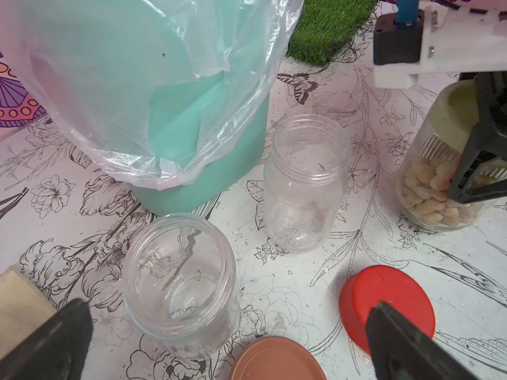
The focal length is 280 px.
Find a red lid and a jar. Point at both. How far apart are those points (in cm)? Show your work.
Red lid: pixel (381, 283), depth ≈ 25.0 cm
Jar: pixel (306, 164), depth ≈ 22.8 cm
Offset in the image plane ≈ 12.3 cm
Depth offset = 25.0 - 22.8 = 2.2 cm
Distance = √(offset in the image plane² + depth offset²) = √(12.3² + 2.2²) = 12.5 cm
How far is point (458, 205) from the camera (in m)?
0.26
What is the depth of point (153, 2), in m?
0.14
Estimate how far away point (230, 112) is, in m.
0.23
